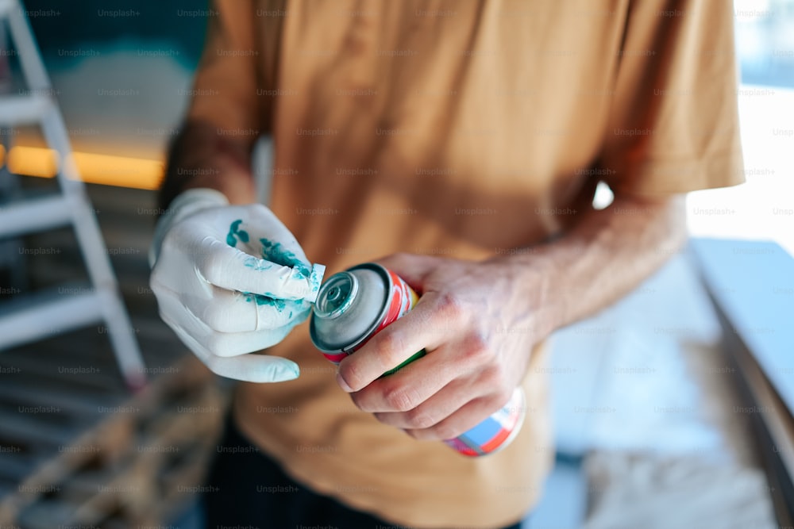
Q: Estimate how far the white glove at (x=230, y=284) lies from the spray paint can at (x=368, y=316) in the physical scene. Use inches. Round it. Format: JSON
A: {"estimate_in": 4}
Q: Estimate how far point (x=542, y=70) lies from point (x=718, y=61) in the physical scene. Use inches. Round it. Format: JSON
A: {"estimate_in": 5}
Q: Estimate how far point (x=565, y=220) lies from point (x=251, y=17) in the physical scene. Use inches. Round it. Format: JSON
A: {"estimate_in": 13}
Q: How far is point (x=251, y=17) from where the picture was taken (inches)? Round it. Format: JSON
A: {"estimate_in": 25}
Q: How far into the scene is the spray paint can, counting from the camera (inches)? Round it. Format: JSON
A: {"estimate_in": 17}
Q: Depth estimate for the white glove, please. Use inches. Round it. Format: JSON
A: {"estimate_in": 17}
